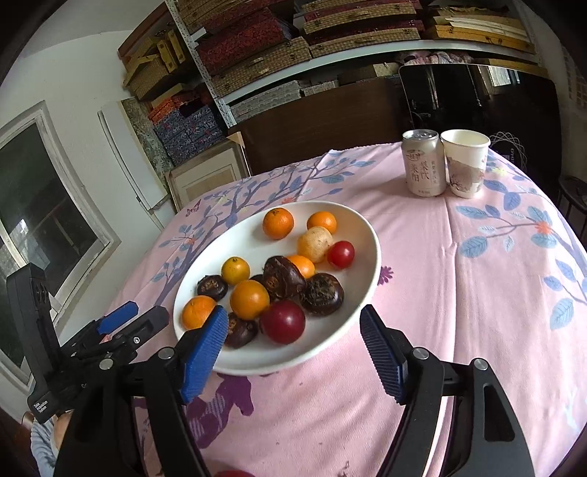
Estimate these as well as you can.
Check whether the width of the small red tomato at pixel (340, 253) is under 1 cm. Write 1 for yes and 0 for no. 0
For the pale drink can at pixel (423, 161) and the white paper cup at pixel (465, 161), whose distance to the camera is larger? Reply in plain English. The pale drink can, it's more distant.
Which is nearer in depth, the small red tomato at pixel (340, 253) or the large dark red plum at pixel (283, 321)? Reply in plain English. The large dark red plum is closest.
